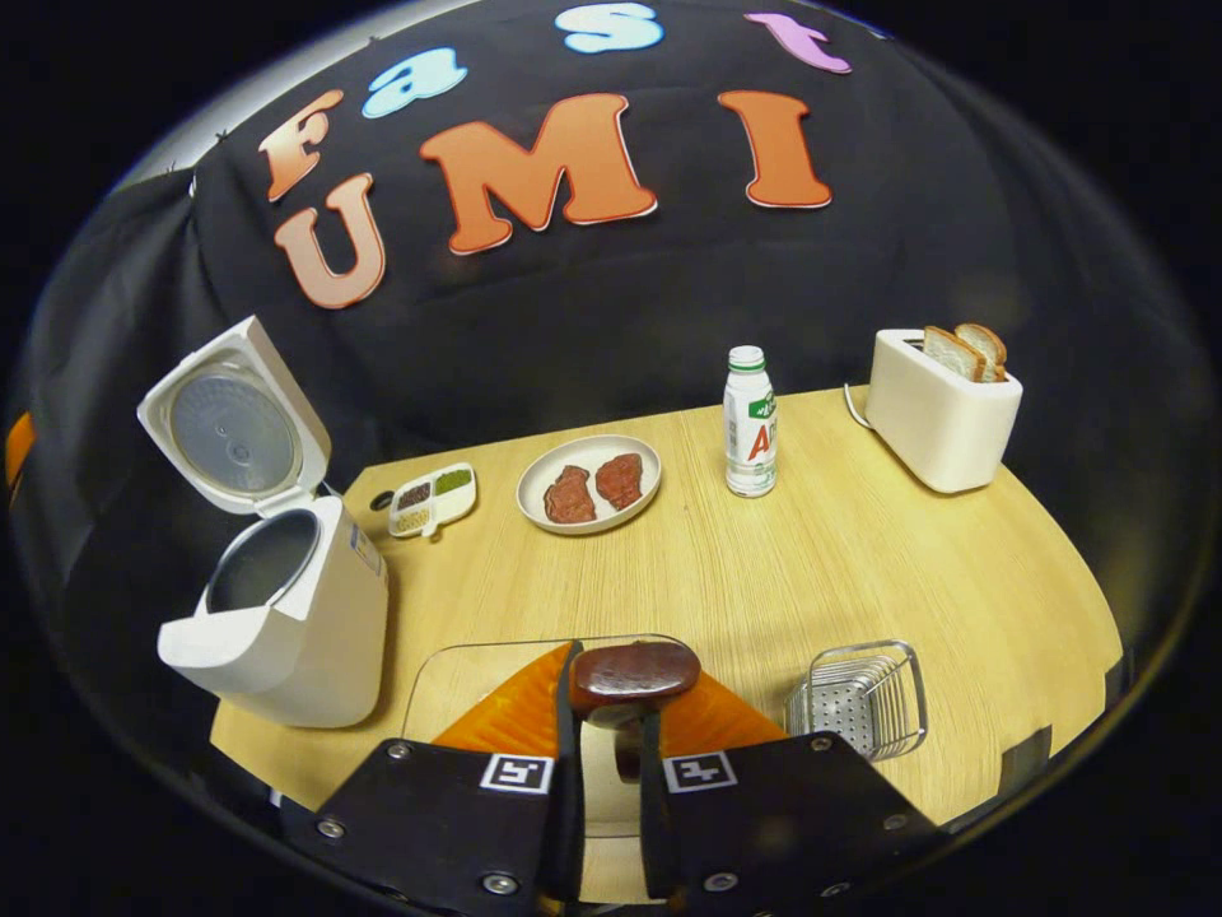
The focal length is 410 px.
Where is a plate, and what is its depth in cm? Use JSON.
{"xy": [591, 450], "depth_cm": 65.6}
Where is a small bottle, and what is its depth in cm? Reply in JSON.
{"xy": [749, 392], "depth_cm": 40.8}
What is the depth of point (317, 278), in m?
0.630
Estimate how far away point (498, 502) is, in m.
0.625
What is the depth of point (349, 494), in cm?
82.7
